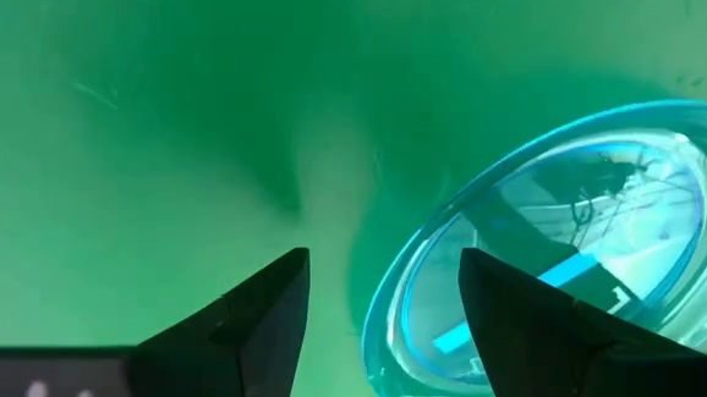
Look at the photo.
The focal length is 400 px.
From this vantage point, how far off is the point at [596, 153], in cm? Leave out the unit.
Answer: 12.5
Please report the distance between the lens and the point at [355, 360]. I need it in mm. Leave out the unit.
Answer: 160
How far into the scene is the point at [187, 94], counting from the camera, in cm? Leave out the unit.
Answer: 9.9
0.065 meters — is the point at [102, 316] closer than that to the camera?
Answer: No
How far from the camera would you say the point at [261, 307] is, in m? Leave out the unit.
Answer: 0.072
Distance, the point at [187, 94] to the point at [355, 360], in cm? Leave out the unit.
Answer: 11.8
